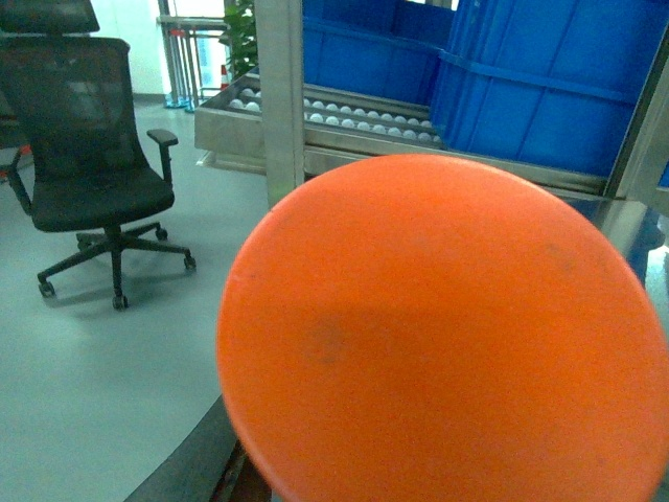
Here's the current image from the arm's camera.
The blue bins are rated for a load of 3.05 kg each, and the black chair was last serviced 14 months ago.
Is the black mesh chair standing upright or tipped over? Standing upright.
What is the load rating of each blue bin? Each blue bin is rated for a load of 3.05 kg.
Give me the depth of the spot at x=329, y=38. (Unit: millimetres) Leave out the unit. 1111
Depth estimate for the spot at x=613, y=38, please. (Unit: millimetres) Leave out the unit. 706
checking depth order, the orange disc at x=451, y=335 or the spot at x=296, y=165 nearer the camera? orange disc at x=451, y=335
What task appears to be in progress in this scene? A rounded orange object appears to be held or positioned close to the camera, possibly for handling or inspection.
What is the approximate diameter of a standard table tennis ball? A standard table tennis ball is approximately 40 millimetres in diameter.
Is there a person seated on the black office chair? No, it is unoccupied.
